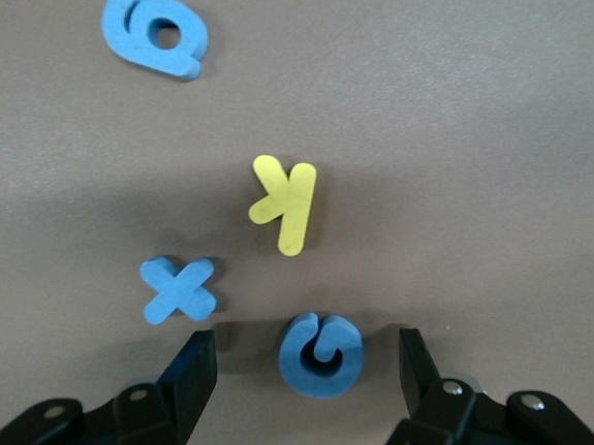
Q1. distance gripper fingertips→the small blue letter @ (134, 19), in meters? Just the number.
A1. 0.135

